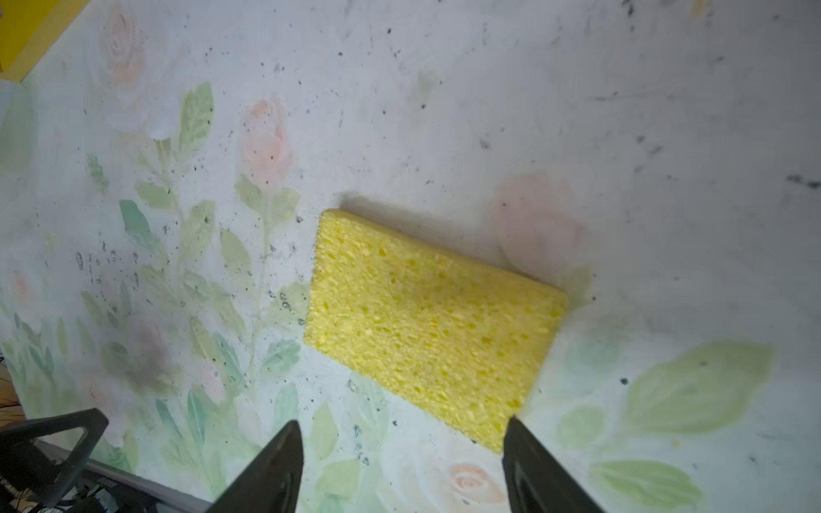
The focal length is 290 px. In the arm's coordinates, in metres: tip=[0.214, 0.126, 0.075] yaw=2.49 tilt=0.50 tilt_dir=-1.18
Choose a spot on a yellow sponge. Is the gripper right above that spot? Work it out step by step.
Yellow sponge: at (446, 326)
Going straight down, the gripper lands at: (441, 363)
Gap right in the picture ≈ 0.001 m
Gap up in the picture ≈ 0.018 m
Picture right, in the arm's axes = (cos(yaw), sin(yaw)) = (cos(2.49), sin(2.49)) = (-0.795, 0.606)
Picture up, in the arm's axes = (-sin(yaw), cos(yaw)) = (-0.606, -0.795)
Move = gap right * picture right + gap up * picture up = 0.001 * (-0.795, 0.606) + 0.018 * (-0.606, -0.795) = (-0.012, -0.014) m
Target = tip + move = (0.214, 0.126) + (-0.012, -0.014) = (0.202, 0.112) m
Distance to move = sqrt((-0.012)^2 + (-0.014)^2) = 0.018 m
Lined up (within 0.02 m)? 0.018 < 0.02, so yes
